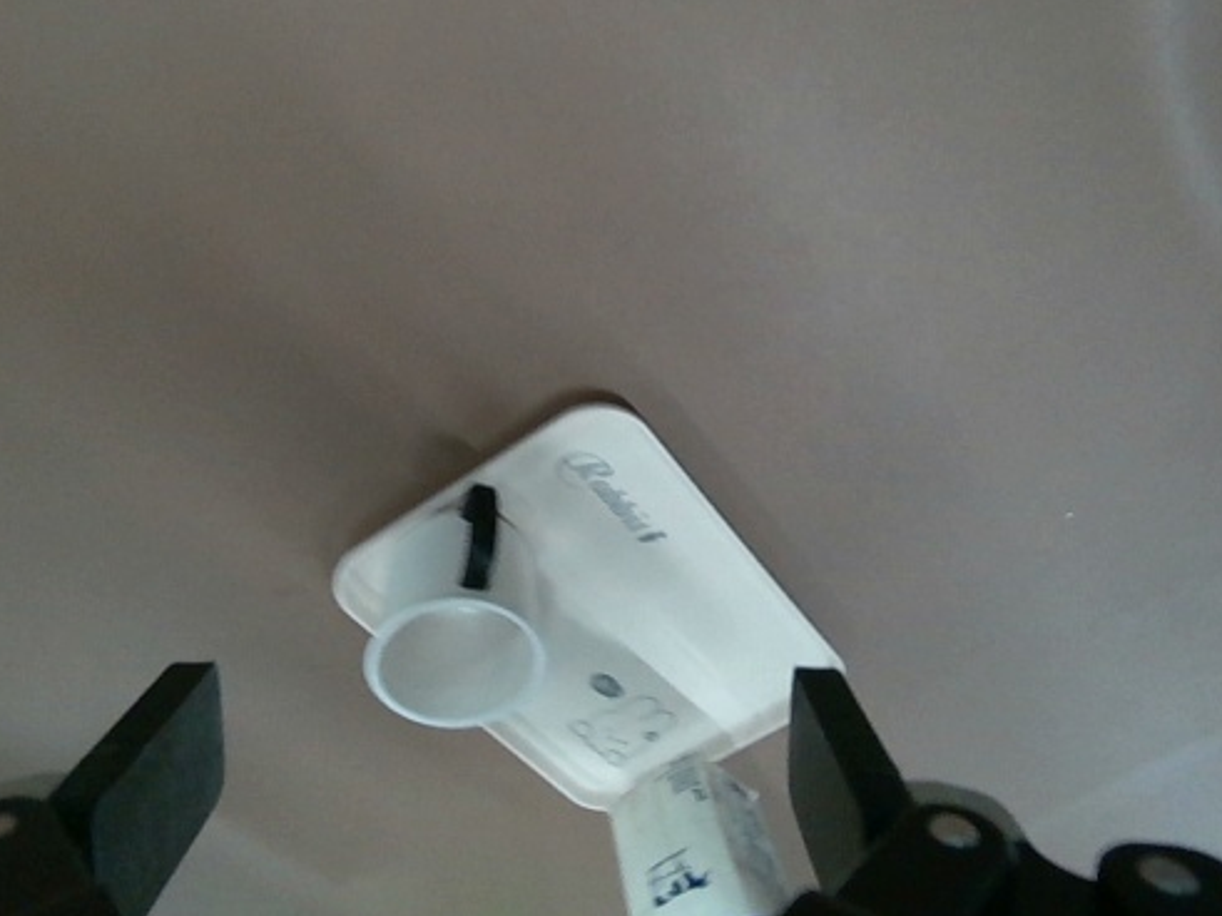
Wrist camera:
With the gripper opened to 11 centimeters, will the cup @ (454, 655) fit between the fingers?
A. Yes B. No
A
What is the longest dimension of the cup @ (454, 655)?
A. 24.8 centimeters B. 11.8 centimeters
B
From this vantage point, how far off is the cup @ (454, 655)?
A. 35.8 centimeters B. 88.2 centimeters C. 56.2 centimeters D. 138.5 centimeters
C
